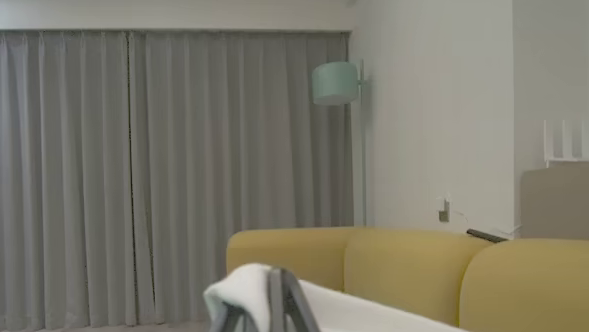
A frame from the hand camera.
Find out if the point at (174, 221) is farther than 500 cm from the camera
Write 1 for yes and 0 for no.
0
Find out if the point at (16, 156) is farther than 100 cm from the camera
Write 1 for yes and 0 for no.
1
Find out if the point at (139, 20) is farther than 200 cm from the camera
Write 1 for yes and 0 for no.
1
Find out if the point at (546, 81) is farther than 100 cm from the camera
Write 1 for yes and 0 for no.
1
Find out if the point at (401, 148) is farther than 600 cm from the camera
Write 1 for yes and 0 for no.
0
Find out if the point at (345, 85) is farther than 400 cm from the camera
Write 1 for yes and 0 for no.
0
